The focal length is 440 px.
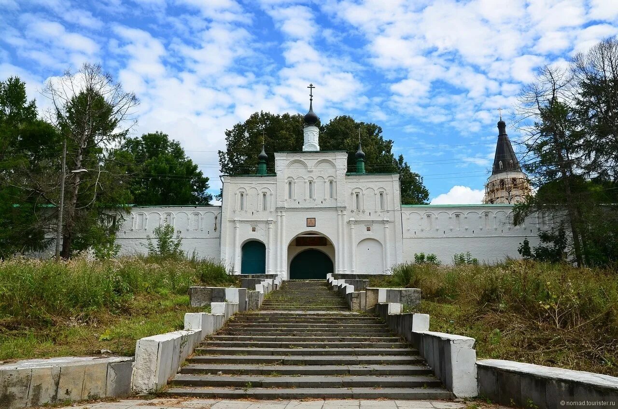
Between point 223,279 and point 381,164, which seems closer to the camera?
point 223,279

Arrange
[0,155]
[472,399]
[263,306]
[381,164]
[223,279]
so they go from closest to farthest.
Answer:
[472,399] < [263,306] < [223,279] < [0,155] < [381,164]

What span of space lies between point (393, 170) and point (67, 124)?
79.5 ft

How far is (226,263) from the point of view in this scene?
2772 cm

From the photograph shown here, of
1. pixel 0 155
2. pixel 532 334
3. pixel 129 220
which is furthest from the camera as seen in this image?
pixel 129 220

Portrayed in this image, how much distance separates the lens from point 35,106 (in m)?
27.4

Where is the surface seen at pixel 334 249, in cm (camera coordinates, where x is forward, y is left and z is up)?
(2958, -169, -300)

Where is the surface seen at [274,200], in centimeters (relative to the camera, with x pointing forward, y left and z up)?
(2898, 222, 27)

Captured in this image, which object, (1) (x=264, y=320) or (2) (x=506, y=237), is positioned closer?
(1) (x=264, y=320)

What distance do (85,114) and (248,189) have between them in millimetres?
10453

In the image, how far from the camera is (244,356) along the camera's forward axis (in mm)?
7562

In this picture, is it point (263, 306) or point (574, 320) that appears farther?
point (263, 306)

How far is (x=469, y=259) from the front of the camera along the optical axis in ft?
92.5

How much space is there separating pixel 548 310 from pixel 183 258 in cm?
1608

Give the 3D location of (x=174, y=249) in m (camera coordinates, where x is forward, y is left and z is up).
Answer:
(25.17, 7.61, -2.56)

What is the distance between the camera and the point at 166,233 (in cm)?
2705

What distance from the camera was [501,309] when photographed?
27.9 feet

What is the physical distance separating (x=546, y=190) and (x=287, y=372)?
21118 millimetres

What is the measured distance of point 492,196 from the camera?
1650 inches

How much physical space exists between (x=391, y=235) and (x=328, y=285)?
10.4 metres

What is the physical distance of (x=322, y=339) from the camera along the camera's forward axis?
28.5ft

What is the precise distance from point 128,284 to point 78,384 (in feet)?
18.9

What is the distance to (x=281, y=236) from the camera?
2812 cm
